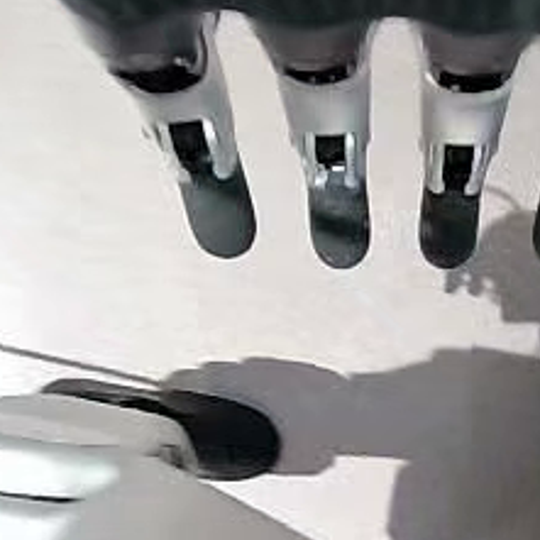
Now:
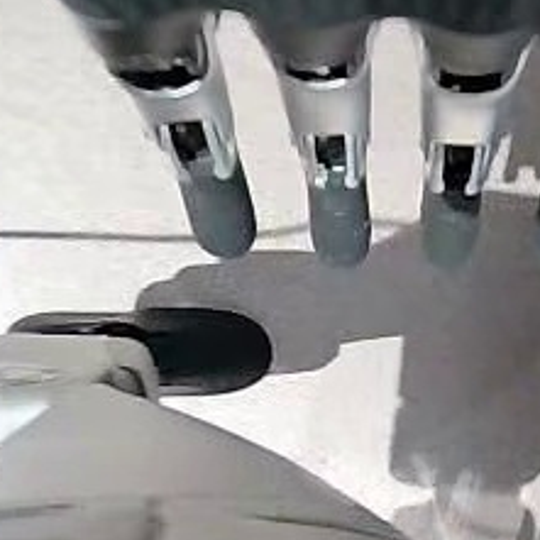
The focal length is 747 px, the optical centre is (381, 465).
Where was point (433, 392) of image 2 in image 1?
[420, 514]
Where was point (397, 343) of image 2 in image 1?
[390, 464]
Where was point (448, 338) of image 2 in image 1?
[442, 466]
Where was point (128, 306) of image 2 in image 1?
[153, 385]
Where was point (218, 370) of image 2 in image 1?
[222, 459]
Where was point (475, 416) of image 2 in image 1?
out of view
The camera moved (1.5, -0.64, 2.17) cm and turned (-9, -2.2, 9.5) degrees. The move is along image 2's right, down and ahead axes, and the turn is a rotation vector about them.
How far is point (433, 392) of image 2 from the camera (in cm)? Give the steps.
In image 1: (420, 514)
Lens distortion: small
Corrected for the turn = (420, 514) rotated by (9, 2.2, -9.5) degrees = (447, 387)
Shift in x = 447 - 433 = 14 px
Pixels from centre = 447 - 381 = 66 px
Depth = (focal length * move right - pixels from centre * move ahead) / shift = (747 * 1.5 - 66 * 2.17) / 14 = (1120.5 - 143.22) / 14 = 977.28 / 14 = 69.8 cm
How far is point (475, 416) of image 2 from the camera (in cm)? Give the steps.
In image 1: out of view, so can't triangulate
Depth by eye ≈ 72.0 cm
